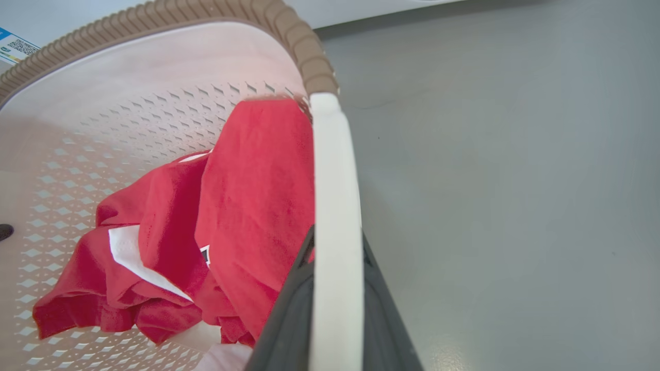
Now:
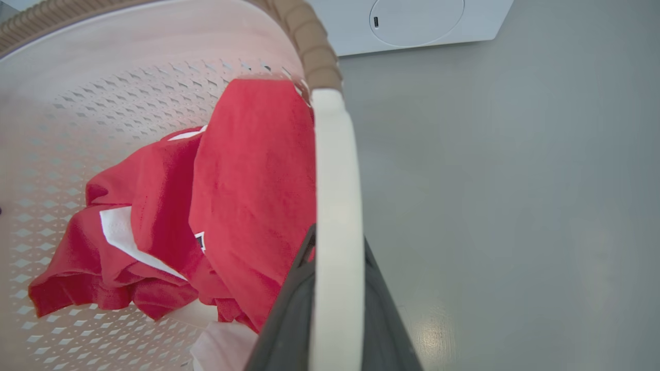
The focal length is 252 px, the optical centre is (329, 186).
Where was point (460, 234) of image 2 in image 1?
[534, 313]
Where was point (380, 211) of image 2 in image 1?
[407, 272]
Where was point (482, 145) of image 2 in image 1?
[561, 174]
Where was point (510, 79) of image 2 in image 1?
[594, 75]
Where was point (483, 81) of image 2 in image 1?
[554, 78]
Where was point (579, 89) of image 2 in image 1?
out of view
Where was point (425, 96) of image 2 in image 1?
[468, 102]
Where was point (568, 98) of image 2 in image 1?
out of view
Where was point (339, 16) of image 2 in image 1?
out of view
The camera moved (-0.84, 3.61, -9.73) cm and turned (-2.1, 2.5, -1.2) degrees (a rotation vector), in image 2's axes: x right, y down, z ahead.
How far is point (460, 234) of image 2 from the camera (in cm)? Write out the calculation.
Match in image 1: (534, 313)
Lens distortion: too large to triangulate
Depth ≈ 28.9 cm
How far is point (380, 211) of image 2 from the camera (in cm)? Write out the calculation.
Match in image 1: (407, 272)
Lens distortion: small
Corrected for the turn = (407, 272) rotated by (2.1, -2.5, 1.2) degrees = (393, 262)
Disparity in y = 262 − 211 = 51 px
Pixels from centre = 262 − 186 = 76 px
Depth = (focal length × move down − pixels from centre × move ahead) / disparity = (252 × 3.61 − 76 × (-9.73)) / 51 = (909.72 − (-739.48)) / 51 = 1649.2 / 51 = 32.3 cm
